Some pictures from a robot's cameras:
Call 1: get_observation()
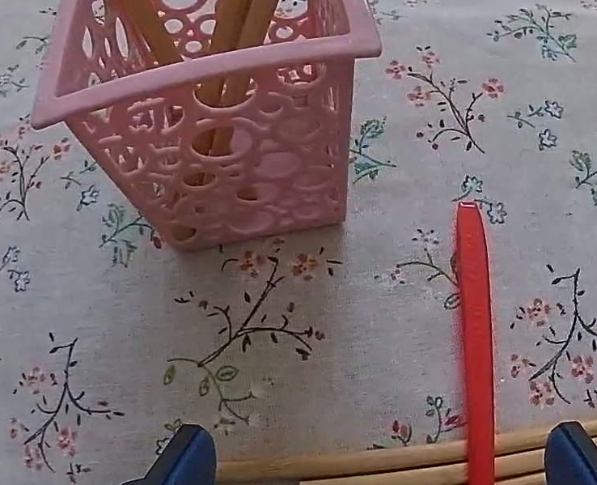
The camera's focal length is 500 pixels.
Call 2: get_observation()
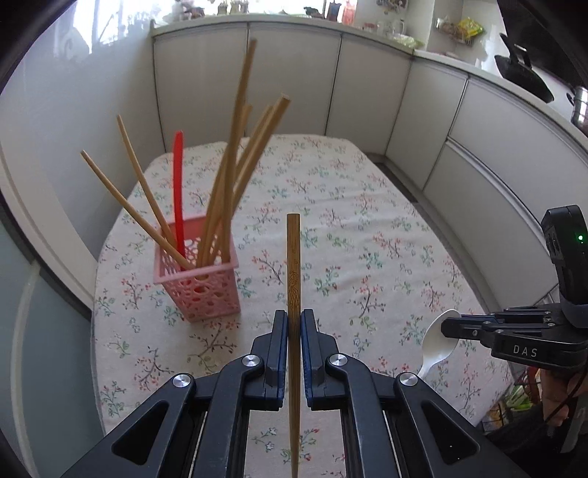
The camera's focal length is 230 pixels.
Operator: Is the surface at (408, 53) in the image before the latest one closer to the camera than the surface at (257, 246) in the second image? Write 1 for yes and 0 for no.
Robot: 1
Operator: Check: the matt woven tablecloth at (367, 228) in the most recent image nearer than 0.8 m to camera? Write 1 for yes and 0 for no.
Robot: 1
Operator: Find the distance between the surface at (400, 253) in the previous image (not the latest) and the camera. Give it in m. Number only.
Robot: 0.188
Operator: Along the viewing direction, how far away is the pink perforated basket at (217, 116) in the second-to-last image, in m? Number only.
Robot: 0.117
